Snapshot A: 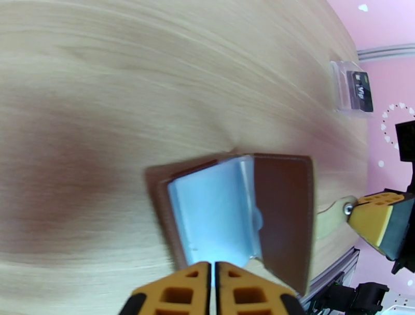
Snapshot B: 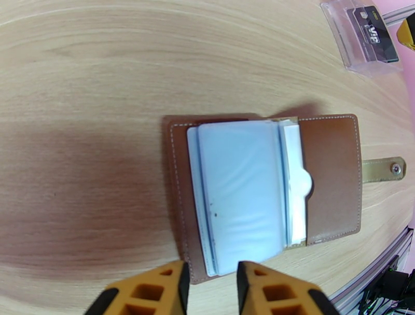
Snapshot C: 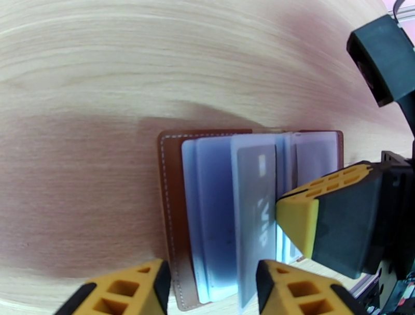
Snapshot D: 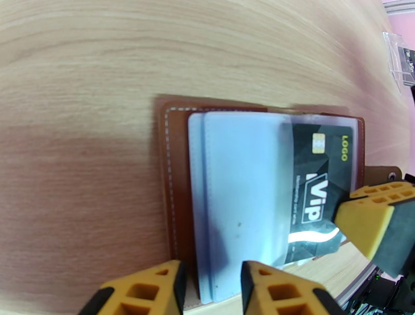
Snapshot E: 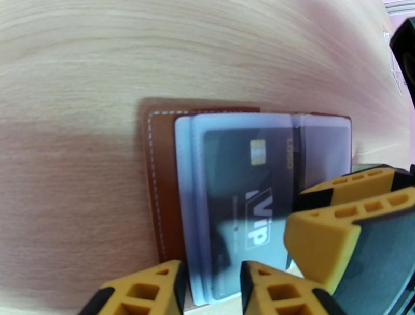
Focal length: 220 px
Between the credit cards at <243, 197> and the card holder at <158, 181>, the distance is 0.038 metres.
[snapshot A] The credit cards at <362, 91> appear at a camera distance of 0.341 metres.
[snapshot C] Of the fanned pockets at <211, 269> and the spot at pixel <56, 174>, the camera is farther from the fanned pockets at <211, 269>.
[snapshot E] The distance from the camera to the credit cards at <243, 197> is 0.096 metres.
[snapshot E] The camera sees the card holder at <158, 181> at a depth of 0.085 metres.
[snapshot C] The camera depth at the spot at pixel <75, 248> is 0.093 metres.
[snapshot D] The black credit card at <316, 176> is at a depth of 0.114 metres.
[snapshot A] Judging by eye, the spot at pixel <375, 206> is 0.135 metres from the camera.
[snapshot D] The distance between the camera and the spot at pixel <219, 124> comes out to 0.088 metres.
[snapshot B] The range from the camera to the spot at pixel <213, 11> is 0.142 metres.
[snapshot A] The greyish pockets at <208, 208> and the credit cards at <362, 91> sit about 0.403 metres from each other.
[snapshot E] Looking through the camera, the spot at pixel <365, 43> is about 0.190 metres away.
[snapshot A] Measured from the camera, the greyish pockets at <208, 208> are 0.159 metres away.
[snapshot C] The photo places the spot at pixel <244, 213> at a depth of 0.097 metres.
